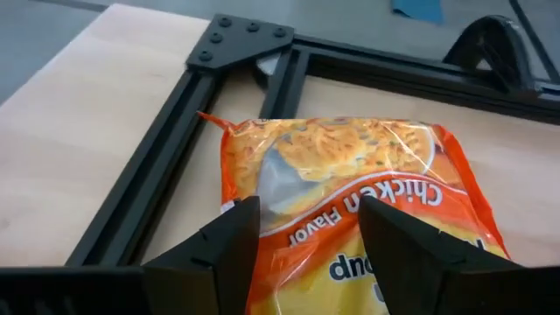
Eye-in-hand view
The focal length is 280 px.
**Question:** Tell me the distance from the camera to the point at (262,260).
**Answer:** 10.9 centimeters

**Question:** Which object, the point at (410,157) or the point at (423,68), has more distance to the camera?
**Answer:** The point at (423,68)

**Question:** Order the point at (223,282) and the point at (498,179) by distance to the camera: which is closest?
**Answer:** The point at (223,282)

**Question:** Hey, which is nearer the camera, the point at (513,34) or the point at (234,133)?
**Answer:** The point at (234,133)

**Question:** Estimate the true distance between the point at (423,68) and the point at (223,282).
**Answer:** 22.0 centimeters

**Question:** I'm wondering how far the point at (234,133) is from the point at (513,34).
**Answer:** 20.0 centimeters

